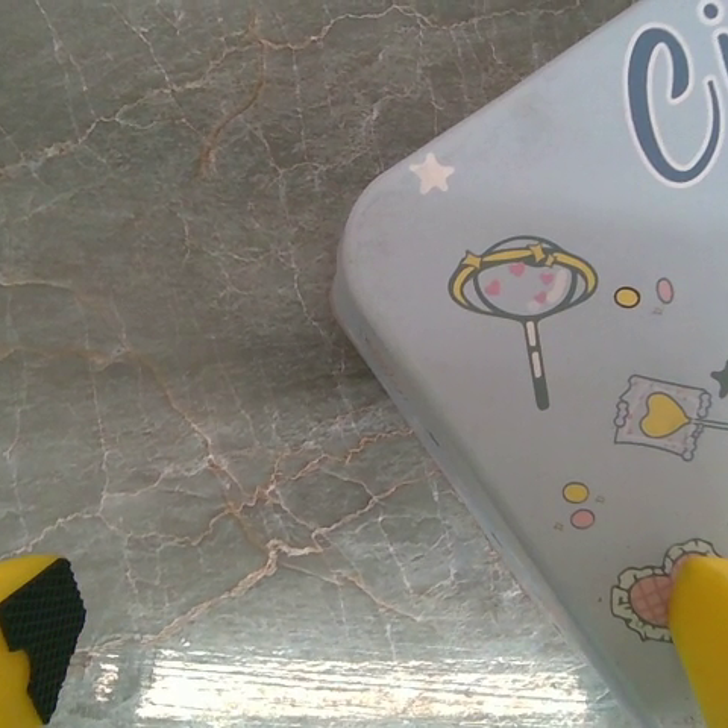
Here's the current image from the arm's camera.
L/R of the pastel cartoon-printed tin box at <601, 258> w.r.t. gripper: right
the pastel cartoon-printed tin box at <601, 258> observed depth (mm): 96
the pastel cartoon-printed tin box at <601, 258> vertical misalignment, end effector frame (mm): up 46
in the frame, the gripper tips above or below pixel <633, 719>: above
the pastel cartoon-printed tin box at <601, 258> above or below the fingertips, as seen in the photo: above
